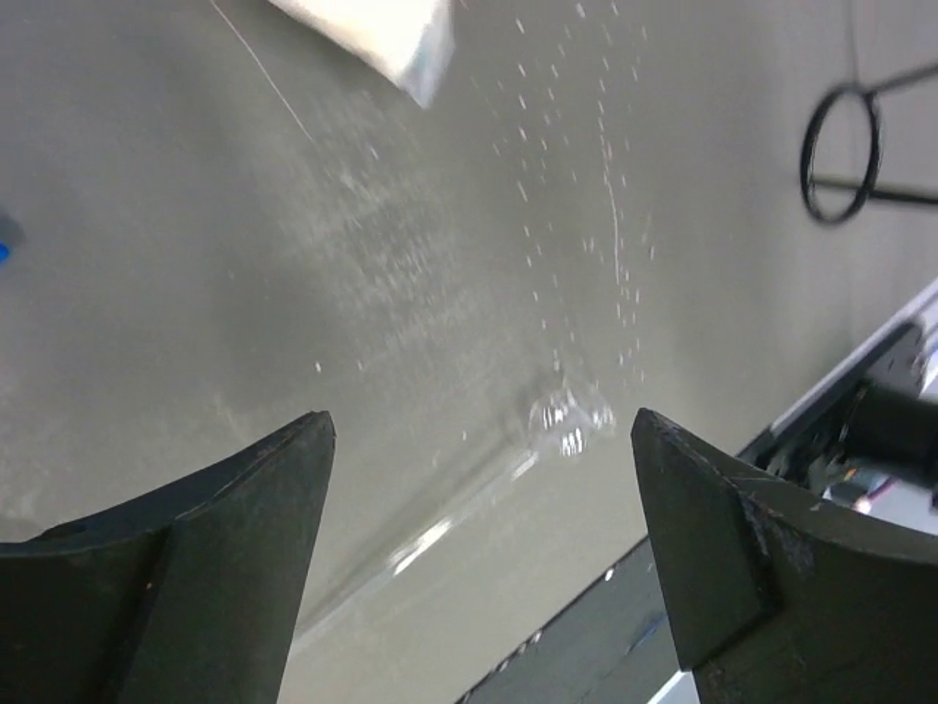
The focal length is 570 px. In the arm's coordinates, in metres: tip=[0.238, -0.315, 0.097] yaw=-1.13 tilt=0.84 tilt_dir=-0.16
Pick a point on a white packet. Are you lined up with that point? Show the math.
White packet: pixel (402, 37)
Where the gripper would land if lowered straight down: (367, 364)
Gap right in the picture ≈ 0.006 m
Gap up in the picture ≈ 0.108 m
Picture right, in the arm's axes = (cos(yaw), sin(yaw)) = (cos(-1.13), sin(-1.13)) = (0.427, -0.904)
Picture up, in the arm's axes = (-sin(yaw), cos(yaw)) = (0.904, 0.427)
Move = gap right · picture right + gap up · picture up = 0.006 · (0.427, -0.904) + 0.108 · (0.904, 0.427) = (0.100, 0.041) m
New position = tip + move = (0.238, -0.315) + (0.100, 0.041) = (0.338, -0.274) m
Distance to move = √(0.100² + 0.041²) = 0.108 m
Lined up (within 0.02 m)? 0.108 ≥ 0.02, so no
